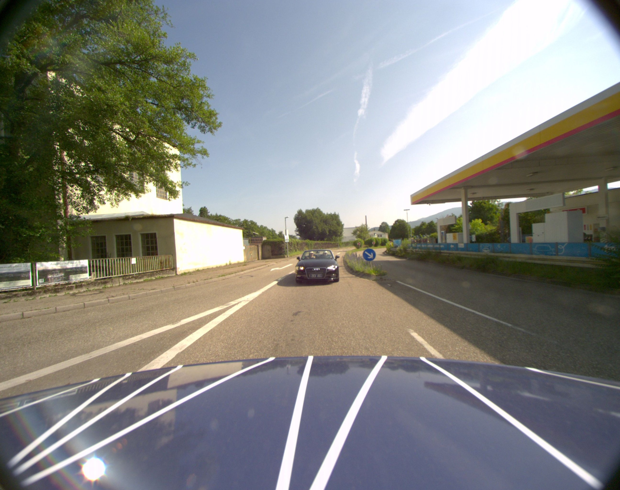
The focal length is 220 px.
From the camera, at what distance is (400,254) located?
73.0ft

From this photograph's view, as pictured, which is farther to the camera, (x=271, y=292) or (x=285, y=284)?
(x=285, y=284)

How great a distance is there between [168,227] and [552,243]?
1822 centimetres

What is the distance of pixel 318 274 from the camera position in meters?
8.62

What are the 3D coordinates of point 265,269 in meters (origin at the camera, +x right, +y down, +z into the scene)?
(-3.48, 1.63, 16.44)

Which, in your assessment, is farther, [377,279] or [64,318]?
[377,279]

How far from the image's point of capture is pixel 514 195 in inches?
717

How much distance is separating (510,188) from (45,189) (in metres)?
24.2

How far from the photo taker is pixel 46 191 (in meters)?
7.58

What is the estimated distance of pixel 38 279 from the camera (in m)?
6.71

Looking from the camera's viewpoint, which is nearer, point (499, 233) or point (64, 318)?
point (64, 318)

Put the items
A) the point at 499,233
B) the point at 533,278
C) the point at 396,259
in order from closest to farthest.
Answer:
1. the point at 533,278
2. the point at 396,259
3. the point at 499,233

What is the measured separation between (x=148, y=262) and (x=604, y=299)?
18.3 m

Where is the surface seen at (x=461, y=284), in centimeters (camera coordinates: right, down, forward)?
(558, 138, 809)

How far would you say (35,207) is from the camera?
22.0 feet

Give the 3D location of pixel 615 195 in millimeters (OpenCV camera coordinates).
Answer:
(19284, -3272, 13802)

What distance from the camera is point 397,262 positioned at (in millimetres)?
17356

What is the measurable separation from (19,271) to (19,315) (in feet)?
6.22

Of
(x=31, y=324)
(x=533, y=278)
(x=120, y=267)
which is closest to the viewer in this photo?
(x=31, y=324)

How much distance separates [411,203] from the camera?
18761 millimetres

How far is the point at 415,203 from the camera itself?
60.6 feet

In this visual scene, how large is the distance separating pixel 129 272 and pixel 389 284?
14.1 meters

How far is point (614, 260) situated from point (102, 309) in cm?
1421
